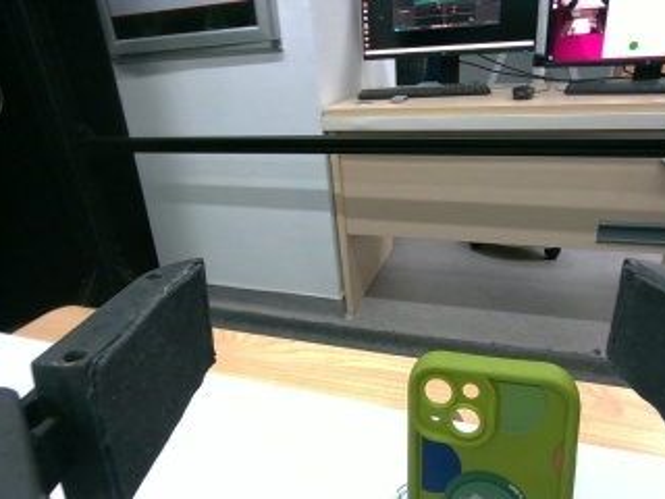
1. Give me the range from the camera to the wooden desk @ (553, 177). [m]
Around 1.22m.
2. how far past the case @ (491, 429) is the point at (612, 279), depth-wise
[m]
Around 1.52m.
3. How long would a straight line from the wooden desk @ (553, 177) to the point at (618, 227) be? [m]
Around 0.23m.
4. How far away from the viewer does the point at (19, 238) sit? [m]
Around 1.43m.
5. Distance from camera: which is greater, the point at (65, 414) or the point at (454, 221)?
The point at (454, 221).
6. Give me the range from the camera to the point at (80, 55). [m]
Around 1.33m.
7. Taking 0.6m as the threshold, is the point at (618, 227) beyond it from the camera?
Yep.
